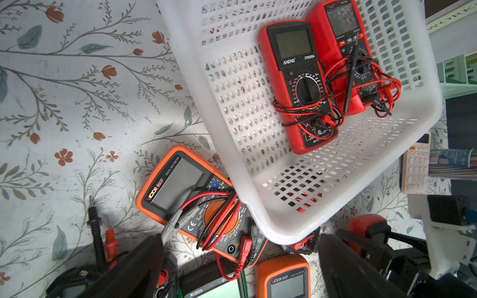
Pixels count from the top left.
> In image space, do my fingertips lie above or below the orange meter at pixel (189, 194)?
below
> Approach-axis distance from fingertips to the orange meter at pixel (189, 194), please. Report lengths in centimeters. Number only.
8.7
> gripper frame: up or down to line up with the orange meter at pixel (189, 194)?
down
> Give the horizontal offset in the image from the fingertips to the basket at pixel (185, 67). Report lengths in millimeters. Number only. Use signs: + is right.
-42
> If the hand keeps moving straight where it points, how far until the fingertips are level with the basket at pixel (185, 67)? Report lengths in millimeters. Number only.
84
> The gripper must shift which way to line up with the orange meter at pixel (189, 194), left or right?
left
